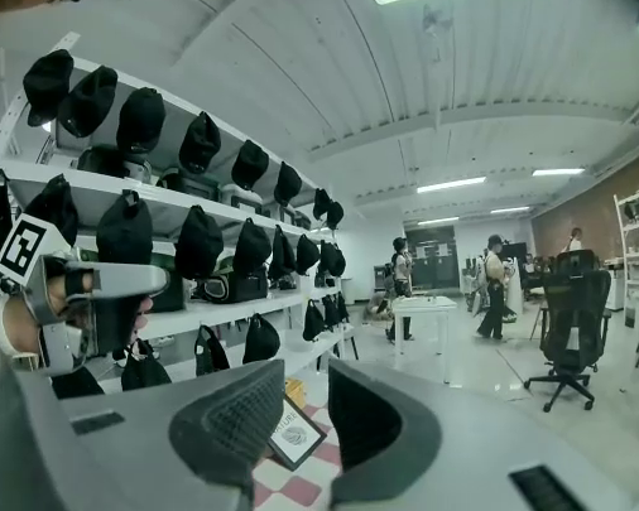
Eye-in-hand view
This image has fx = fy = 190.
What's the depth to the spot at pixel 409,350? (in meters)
2.314 m.

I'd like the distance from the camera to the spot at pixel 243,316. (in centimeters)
71.1 cm.

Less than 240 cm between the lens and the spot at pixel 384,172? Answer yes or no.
No.

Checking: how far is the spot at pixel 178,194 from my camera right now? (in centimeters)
53.2 cm.

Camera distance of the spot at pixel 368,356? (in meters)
2.290 m.

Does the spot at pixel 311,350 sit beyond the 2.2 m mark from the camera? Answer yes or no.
No.

